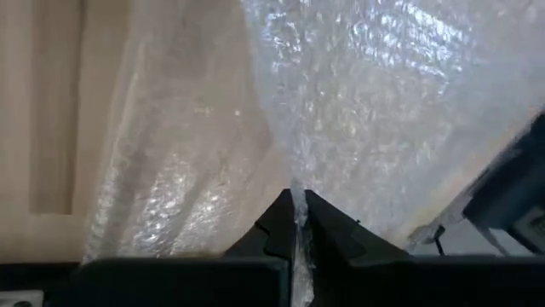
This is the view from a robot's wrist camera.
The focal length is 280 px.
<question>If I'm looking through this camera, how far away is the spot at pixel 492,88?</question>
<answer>9.1 inches</answer>
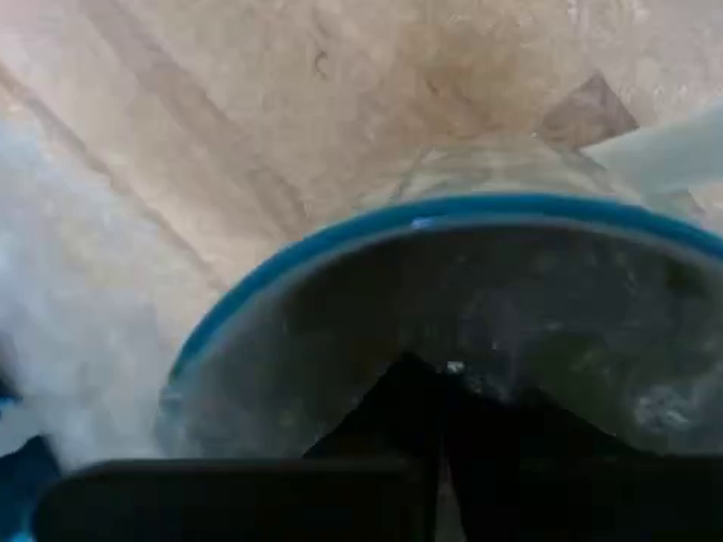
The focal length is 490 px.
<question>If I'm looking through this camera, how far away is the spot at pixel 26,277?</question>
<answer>7.1 inches</answer>
